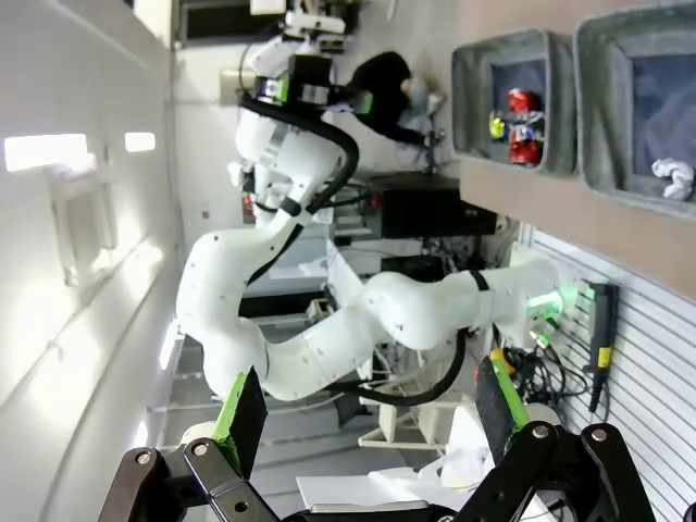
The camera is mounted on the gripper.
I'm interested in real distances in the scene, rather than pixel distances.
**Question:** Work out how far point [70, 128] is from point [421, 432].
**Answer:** 10.2 feet

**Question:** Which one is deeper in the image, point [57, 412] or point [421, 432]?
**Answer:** point [421, 432]

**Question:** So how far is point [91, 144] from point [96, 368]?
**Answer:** 5.4 feet

